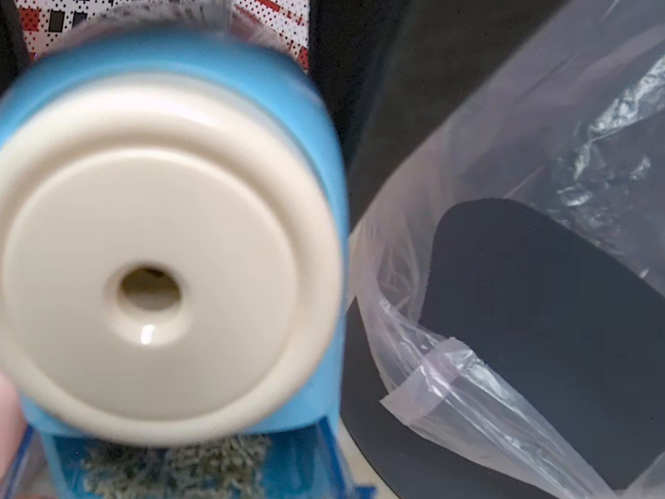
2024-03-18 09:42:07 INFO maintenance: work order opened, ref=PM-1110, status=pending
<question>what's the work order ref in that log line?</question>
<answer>the work order ref is PM-1110.</answer>
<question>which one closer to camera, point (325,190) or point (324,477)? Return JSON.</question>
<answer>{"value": "point (325,190)"}</answer>
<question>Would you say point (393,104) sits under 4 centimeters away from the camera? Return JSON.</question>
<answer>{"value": false}</answer>
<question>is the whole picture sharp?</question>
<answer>no, it's a bit soft and blurry in places</answer>
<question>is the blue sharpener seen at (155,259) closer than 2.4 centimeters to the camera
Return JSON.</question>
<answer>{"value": false}</answer>
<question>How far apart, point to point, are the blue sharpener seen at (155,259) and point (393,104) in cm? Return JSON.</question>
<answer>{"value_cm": 3.7}</answer>
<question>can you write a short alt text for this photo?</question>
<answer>a blue and cream pencil sharpener with shavings in its drawer, next to a clear plastic bag on a dark surface.</answer>
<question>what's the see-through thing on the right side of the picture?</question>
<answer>it looks like a clear plastic bag.</answer>
